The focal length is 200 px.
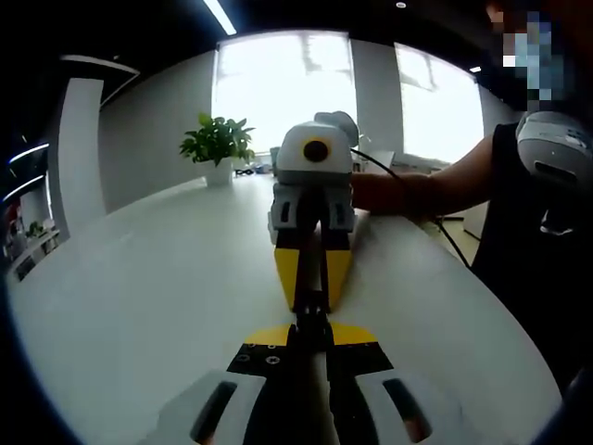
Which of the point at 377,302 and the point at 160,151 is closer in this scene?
the point at 377,302

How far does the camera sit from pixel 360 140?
206.4 cm

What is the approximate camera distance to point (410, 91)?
1768 millimetres

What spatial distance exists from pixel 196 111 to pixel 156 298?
261.5 centimetres

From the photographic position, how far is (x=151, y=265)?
8.13 inches

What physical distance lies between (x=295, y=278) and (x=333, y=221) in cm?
6.3

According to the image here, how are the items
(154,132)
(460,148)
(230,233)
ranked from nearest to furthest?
(230,233) < (154,132) < (460,148)

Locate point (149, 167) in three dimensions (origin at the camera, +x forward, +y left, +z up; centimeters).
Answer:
(201.2, 221.3, 93.7)

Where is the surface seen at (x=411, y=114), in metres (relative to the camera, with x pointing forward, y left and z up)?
(1.900, -1.351, 1.515)

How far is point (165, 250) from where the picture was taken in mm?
247

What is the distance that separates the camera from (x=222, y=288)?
174 millimetres

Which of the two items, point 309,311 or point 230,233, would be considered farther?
point 230,233

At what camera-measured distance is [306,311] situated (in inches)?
5.28

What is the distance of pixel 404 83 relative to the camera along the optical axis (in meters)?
1.734

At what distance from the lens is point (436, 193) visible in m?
0.320

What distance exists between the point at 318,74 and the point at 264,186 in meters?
2.102

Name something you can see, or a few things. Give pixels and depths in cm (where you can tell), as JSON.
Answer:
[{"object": "plastic buckle", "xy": [313, 311], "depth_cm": 13.4}, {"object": "potted plant", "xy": [218, 144], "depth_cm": 72.2}, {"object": "white table", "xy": [138, 306]}]

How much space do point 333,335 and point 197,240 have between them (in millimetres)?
266
